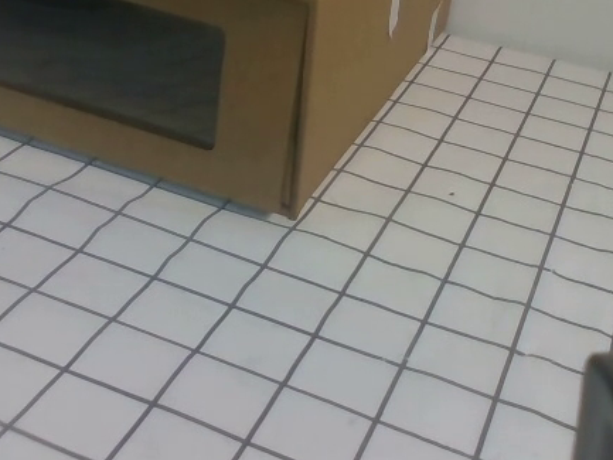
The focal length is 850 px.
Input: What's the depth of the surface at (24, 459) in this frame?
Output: approx. 0.357 m
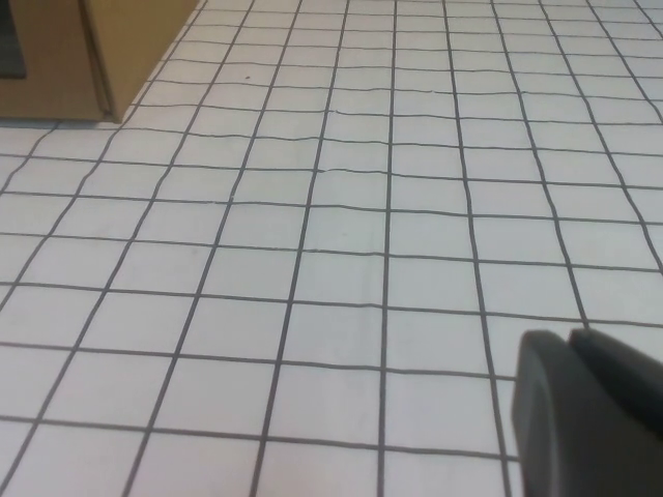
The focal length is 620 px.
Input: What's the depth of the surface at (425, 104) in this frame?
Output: approx. 0.465 m
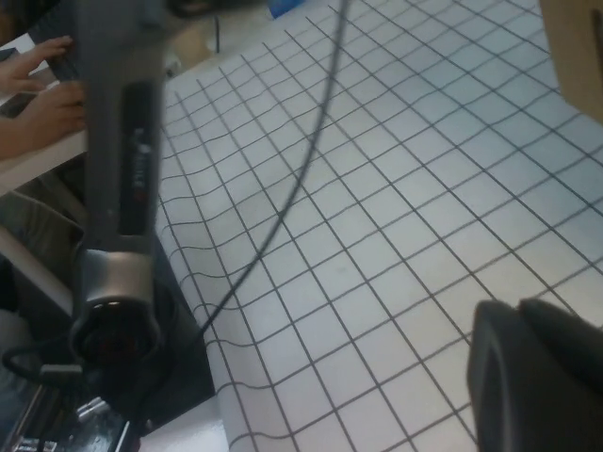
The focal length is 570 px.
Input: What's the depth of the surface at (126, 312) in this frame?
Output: approx. 0.453 m
